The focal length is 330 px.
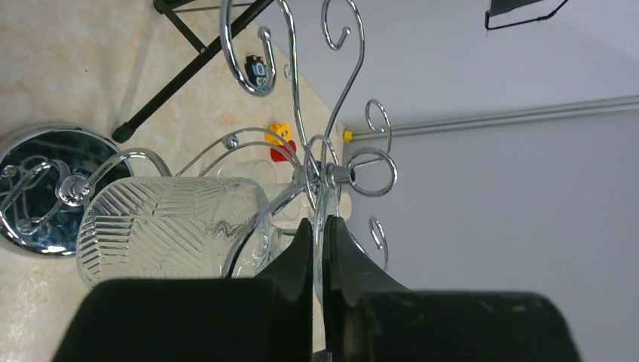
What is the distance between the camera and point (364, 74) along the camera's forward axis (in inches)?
33.41

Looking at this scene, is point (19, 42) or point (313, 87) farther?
point (313, 87)

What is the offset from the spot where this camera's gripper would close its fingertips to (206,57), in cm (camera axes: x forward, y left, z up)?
(23.3, 14.0, 16.5)

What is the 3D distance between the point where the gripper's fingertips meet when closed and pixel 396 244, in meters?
0.907

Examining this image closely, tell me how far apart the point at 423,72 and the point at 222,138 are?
0.540m

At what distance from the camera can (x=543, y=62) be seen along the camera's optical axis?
0.752m

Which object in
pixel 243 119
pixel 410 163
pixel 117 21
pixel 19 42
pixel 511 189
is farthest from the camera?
pixel 410 163

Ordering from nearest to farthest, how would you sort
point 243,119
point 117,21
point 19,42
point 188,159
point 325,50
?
point 19,42 < point 117,21 < point 188,159 < point 243,119 < point 325,50

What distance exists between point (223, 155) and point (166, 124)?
0.110m

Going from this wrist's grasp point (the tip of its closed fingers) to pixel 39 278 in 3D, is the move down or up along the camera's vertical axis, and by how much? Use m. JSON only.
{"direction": "down", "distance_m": 0.082}

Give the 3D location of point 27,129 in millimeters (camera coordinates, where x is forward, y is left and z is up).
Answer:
(328, 303, 53)

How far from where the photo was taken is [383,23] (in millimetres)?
683

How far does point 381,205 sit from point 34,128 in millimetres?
894

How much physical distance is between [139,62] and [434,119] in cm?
84.6

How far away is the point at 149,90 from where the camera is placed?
46.1cm

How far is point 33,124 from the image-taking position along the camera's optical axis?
0.336 metres

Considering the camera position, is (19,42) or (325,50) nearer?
(19,42)

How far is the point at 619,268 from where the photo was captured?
0.762 meters

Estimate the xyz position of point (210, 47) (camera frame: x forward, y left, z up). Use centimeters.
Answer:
(37.6, 13.3, 15.6)

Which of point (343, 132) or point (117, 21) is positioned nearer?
point (117, 21)

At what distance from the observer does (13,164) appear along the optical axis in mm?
308

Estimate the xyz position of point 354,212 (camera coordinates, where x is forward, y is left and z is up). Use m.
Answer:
(1.101, -0.100, -0.105)

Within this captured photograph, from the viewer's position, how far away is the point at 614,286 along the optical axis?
754 mm

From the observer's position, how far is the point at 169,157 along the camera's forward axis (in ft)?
1.595

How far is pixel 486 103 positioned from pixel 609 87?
28.4 cm

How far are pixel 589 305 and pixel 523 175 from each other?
35.2 centimetres

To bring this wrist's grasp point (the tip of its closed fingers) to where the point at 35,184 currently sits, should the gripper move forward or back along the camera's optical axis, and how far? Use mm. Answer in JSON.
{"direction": "forward", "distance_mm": 170}
